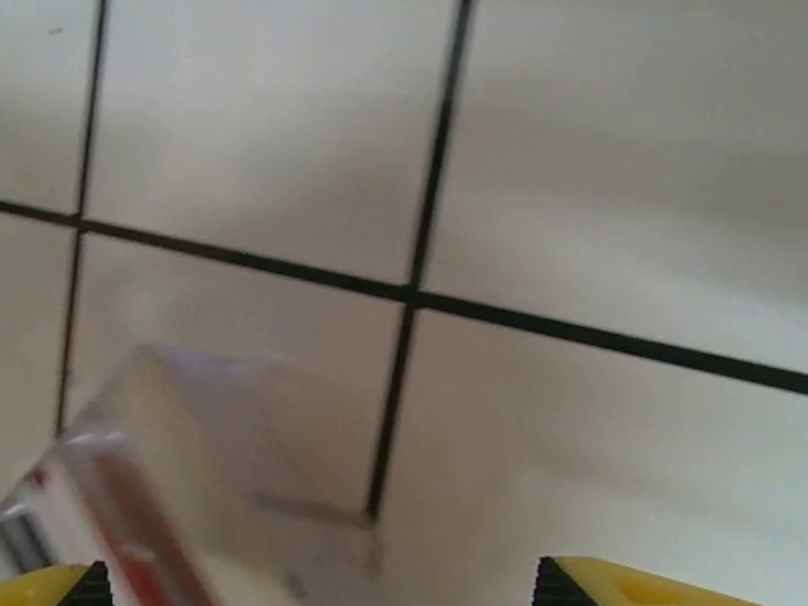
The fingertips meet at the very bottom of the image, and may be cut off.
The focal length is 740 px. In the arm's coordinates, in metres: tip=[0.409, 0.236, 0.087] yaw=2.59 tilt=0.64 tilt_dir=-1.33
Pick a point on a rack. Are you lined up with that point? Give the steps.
Rack: pixel (194, 582)
Going straight down, the gripper lands at: (481, 474)
Gap right in the image ~ -0.038 m
Gap up in the image ~ -0.013 m
Image right, in the arm's axes = (cos(yaw), sin(yaw)) = (cos(2.59), sin(2.59)) = (-0.852, 0.524)
Image up, in the arm's axes = (-sin(yaw), cos(yaw)) = (-0.524, -0.852)
Move = gap right * image right + gap up * image up = -0.038 * (-0.852, 0.524) + (-0.013) * (-0.524, -0.852) = (0.039, -0.009) m
Goal = tip + move = (0.409, 0.236) + (0.039, -0.009) = (0.448, 0.227) m
Length of the move = sqrt(0.039**2 + (-0.009)**2) = 0.040 m
Lined up (within 0.02 m)? 0.040 >= 0.02, so no
